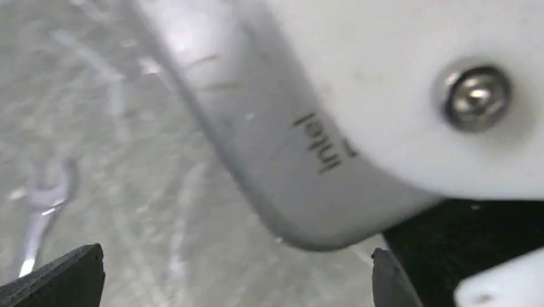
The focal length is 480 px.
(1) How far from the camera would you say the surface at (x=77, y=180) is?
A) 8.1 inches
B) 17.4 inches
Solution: B)
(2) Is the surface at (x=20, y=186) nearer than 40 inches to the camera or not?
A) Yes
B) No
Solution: A)
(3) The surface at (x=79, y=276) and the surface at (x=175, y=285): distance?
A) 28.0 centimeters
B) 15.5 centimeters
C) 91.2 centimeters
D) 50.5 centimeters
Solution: A)
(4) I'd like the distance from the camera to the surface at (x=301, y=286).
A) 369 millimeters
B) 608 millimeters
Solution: A)
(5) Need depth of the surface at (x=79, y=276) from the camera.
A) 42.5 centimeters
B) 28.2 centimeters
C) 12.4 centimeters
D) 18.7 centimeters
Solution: C)
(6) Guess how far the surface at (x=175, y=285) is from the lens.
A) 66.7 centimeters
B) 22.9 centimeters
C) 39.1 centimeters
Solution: C)
